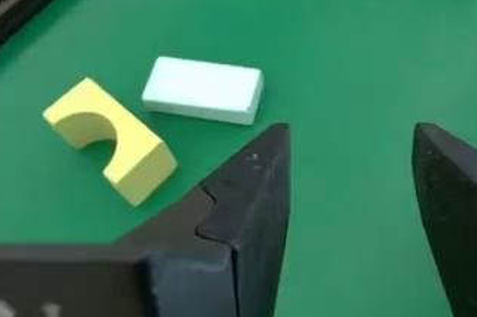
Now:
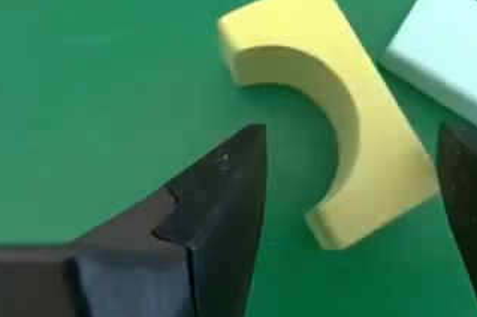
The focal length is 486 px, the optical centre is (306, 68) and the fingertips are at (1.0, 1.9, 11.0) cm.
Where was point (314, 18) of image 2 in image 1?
[90, 95]
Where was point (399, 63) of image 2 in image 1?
[154, 104]
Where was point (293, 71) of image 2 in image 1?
[98, 128]
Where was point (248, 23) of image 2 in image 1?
[56, 109]
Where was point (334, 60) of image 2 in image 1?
[102, 110]
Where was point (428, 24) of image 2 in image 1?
[159, 79]
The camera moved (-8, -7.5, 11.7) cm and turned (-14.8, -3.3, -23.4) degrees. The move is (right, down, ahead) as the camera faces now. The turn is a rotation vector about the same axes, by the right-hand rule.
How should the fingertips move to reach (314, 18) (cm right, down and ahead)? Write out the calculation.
Match in image 1: (90, 95)
Lens distortion: small
With the camera's turn undone = (90, 95) rotated by (14.8, 3.3, 23.4) degrees = (147, -113)
Shift in x = 147 − 314 = -167 px
Pixels from centre = 147 − 306 = -159 px
Depth = (focal length × move right − pixels from centre × move ahead) / shift = (486 × (-8) − (-159) × 11.7) / (-167) = (-3888 − (-1860.3)) / (-167) = -2027.7 / (-167) = 12.1 cm
Right of the camera = (x − centre x) × depth / focal length = (314 − 306) × 12.1 / 486 = 0.2 cm
Down from the camera = (y − centre y) × depth / focal length = (18 − 68) × 12.1 / 486 = -1.2 cm
Offset = (right, down, depth) − fingertips = (0.2, -1.2, 12.1) − (1.0, 1.9, 11.0) = (-0.8, -3.1, 1.1) cm
Is that point where the fingertips would close? no
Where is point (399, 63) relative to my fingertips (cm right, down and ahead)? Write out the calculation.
Match in image 1: (154, 104)
Lens distortion: small
With the camera's turn undone = (154, 104) rotated by (14.8, 3.3, 23.4) degrees = (203, -78)
Shift in x = 203 − 399 = -196 px
Pixels from centre = 203 − 306 = -103 px
Depth = (focal length × move right − pixels from centre × move ahead) / shift = (486 × (-8) − (-103) × 11.7) / (-196) = (-3888 − (-1205.1)) / (-196) = -2682.9 / (-196) = 13.7 cm
Right of the camera = (x − centre x) × depth / focal length = (399 − 306) × 13.7 / 486 = 2.6 cm
Down from the camera = (y − centre y) × depth / focal length = (63 − 68) × 13.7 / 486 = -0.1 cm
Offset = (right, down, depth) − fingertips = (2.6, -0.1, 13.7) − (1.0, 1.9, 11.0) = (1.6, -2.0, 2.7) cm
Is that point where the fingertips would close? no
